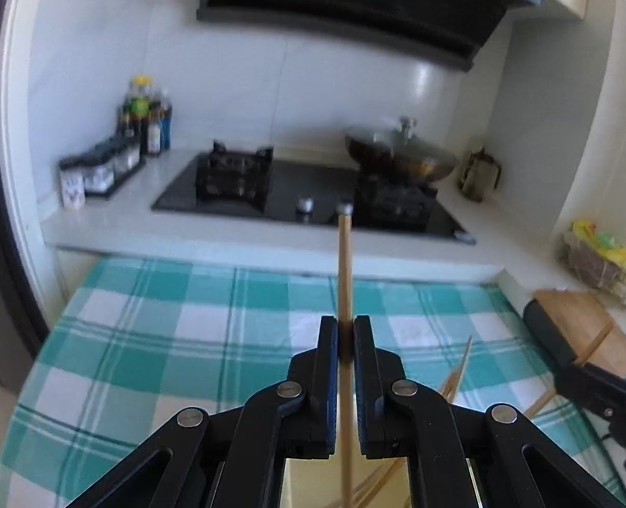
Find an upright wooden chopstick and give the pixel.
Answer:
[345, 264]

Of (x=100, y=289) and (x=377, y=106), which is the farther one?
(x=377, y=106)

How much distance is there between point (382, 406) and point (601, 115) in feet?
3.15

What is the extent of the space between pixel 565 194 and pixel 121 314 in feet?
3.45

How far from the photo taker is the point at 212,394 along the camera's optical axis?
366 millimetres

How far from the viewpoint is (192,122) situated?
37.87 inches

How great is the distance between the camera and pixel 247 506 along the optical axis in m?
0.04

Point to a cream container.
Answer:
(301, 497)

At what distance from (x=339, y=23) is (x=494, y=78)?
24.82 inches

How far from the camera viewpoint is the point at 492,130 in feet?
3.25

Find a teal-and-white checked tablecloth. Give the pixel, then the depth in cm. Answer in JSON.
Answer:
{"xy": [163, 342], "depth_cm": 41.8}

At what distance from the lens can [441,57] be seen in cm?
81.6

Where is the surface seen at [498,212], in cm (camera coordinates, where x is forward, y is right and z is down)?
(97.0, 63.6, -14.1)

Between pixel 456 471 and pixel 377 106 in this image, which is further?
pixel 377 106

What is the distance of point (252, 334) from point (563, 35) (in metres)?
1.16

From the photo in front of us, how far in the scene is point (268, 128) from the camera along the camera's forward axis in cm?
100.6

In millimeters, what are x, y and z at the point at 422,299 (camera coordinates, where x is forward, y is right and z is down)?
(593, 212, 90)

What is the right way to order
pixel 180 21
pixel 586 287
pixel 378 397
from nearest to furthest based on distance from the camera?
pixel 378 397 < pixel 586 287 < pixel 180 21

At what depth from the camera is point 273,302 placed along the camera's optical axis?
1.739 feet

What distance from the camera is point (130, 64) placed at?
73.5 cm
